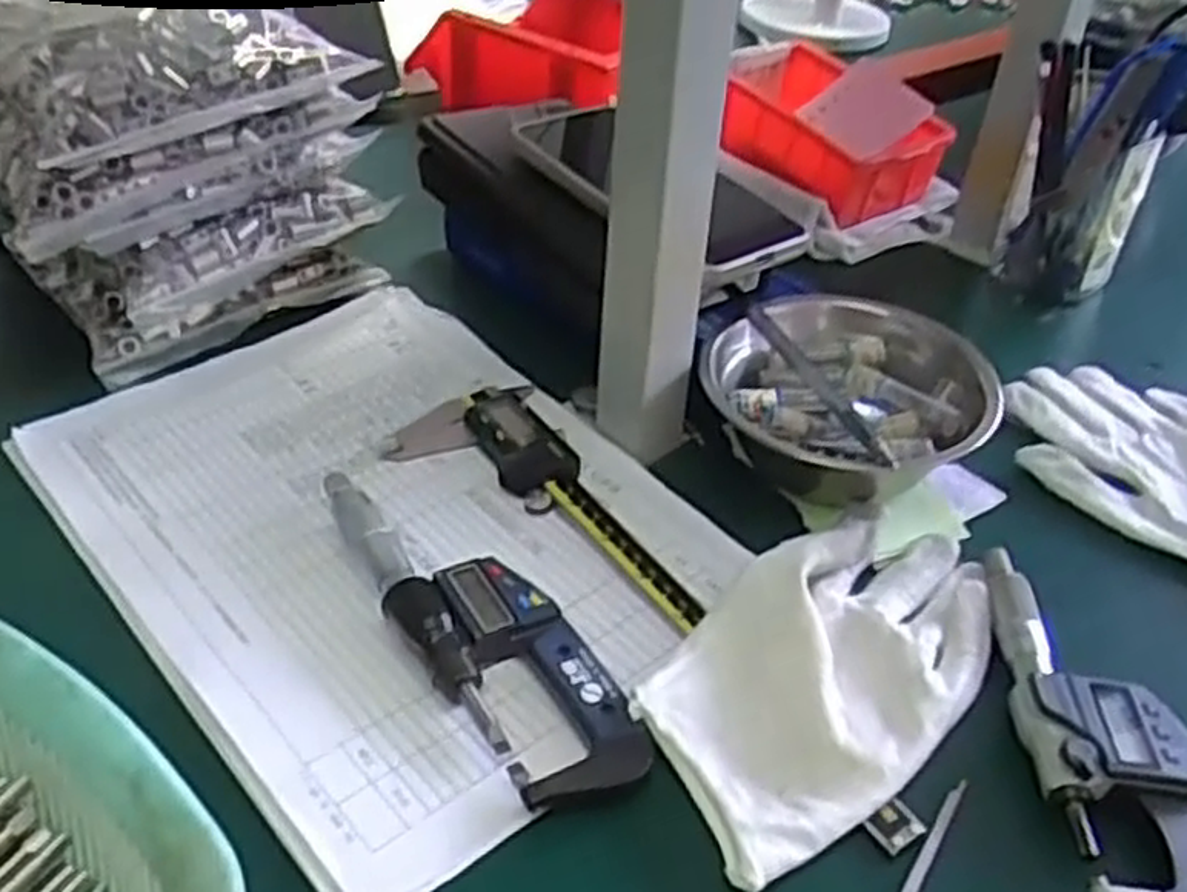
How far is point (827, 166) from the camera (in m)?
0.678
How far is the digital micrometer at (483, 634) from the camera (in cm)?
43.0
